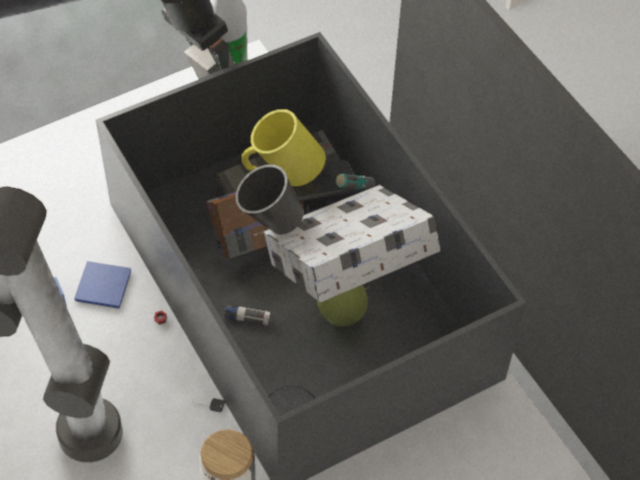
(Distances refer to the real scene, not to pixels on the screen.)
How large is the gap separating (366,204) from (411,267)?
17.8 centimetres

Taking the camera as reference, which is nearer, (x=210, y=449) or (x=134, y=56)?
(x=210, y=449)

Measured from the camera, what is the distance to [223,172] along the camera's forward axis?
221.4 centimetres

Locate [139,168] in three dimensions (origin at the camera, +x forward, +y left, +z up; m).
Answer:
(2.227, 0.298, 0.118)

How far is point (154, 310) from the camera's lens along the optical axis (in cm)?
215.3

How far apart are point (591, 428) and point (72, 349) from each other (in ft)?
4.158

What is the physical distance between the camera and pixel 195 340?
207.4 cm

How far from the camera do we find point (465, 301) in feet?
6.861

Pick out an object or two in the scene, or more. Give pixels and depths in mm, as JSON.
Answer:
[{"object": "battery", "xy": [355, 182], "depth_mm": 2129}, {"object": "key", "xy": [212, 404], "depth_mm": 2054}]

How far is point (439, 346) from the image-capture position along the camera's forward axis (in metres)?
1.875

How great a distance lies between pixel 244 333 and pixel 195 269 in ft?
0.481

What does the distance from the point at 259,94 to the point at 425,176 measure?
358 mm

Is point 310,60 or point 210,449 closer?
point 210,449

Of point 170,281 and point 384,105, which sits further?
point 384,105

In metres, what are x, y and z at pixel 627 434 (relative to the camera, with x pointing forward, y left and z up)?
(2.558, -0.582, -0.368)

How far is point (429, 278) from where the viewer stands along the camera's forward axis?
2.189 metres

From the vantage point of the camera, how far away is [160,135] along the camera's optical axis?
2.190 metres

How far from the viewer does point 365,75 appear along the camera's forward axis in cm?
332.5
